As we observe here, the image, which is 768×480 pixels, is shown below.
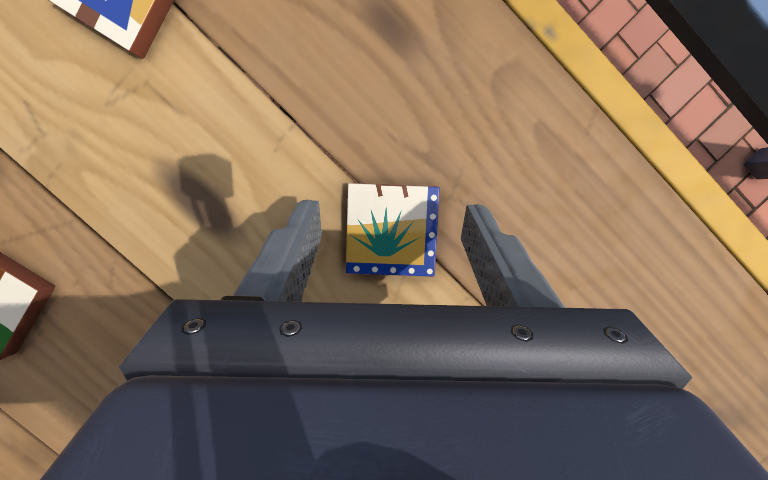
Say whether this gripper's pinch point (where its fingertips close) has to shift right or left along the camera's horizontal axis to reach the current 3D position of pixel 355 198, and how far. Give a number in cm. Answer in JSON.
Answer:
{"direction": "left", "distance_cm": 2.1}

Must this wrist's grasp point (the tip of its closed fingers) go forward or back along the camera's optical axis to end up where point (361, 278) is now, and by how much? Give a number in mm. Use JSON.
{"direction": "forward", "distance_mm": 48}

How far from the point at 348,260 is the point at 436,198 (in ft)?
0.213

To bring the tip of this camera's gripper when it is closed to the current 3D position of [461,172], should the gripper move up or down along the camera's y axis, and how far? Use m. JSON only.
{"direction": "up", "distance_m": 0.032}

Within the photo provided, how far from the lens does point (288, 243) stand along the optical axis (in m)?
0.122

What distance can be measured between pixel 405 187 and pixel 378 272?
0.177 feet

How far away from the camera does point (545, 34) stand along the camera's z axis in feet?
0.642

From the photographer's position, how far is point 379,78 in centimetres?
19.8

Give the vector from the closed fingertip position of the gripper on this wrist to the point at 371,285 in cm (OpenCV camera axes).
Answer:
(-1.2, 4.0, 4.9)

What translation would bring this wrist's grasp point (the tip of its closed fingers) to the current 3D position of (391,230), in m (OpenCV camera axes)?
(0.000, 0.004, 0.033)

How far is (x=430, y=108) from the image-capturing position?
20.0 centimetres

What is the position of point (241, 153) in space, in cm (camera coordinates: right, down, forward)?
(-8.8, -5.4, 20.2)

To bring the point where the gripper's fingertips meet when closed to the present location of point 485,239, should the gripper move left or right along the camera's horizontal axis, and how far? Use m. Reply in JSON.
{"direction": "right", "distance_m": 0.037}

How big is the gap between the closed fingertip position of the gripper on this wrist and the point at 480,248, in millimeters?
48

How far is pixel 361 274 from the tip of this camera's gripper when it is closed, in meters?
0.061

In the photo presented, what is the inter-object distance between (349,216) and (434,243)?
0.054m

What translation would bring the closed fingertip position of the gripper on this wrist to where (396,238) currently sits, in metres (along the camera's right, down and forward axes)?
(0.003, 0.009, 0.033)

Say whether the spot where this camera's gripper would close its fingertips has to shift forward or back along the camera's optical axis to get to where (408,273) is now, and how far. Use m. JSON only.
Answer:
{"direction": "forward", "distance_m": 0.036}

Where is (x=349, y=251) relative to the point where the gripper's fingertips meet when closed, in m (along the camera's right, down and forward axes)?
(-0.025, 0.017, 0.034)

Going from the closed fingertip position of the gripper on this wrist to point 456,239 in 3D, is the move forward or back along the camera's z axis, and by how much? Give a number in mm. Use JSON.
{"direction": "forward", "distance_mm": 46}
